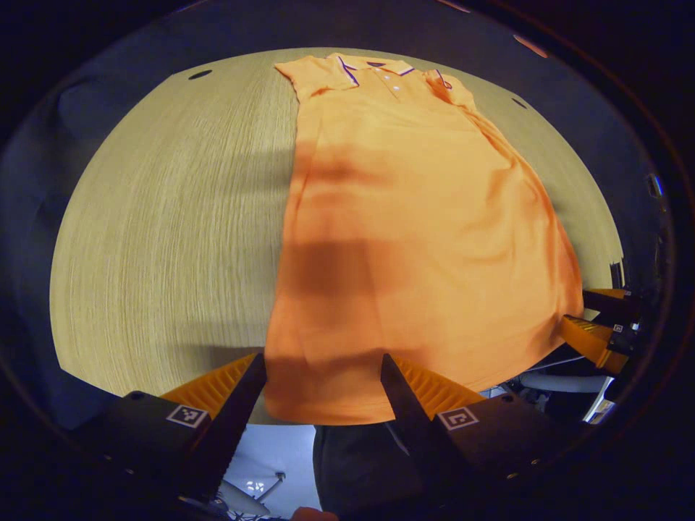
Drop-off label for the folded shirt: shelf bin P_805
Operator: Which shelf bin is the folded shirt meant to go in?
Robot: P_805
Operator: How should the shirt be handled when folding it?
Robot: Grip it gently by its edges and smooth out the wrinkles before making each fold.
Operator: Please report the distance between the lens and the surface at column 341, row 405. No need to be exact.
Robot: 13 cm, roughly.
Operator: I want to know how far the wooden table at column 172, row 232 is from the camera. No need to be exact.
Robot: Estimated at 15 cm.
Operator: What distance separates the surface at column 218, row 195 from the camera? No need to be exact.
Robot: About 17 cm.
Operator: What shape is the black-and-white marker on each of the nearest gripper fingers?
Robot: Square
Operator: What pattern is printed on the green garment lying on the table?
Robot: The garment is actually orange, and its body is plain with no printed pattern.
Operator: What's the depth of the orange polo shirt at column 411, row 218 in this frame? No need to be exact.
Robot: 17 cm, roughly.
